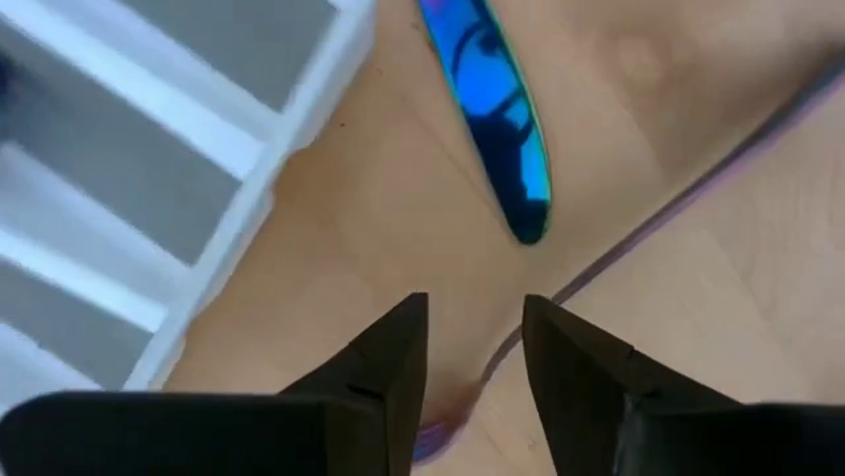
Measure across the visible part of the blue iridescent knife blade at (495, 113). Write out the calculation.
True span ≈ 2.0 cm
Opposite edges: (468, 125), (528, 99)
Apparent span = √((528 - 468)² + (125 - 99)²) = 65 px
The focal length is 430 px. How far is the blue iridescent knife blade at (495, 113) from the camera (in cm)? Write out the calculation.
Depth = focal length × true span / apparent span = 430 × 2.0 / 65 = 13.2 cm
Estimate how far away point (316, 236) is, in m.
0.144
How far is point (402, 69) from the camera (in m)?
0.133
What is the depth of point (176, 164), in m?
0.139
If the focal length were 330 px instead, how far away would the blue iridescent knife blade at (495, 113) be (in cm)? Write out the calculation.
Depth = focal length × true span / apparent span = 330 × 2.0 / 65 = 10.2 cm
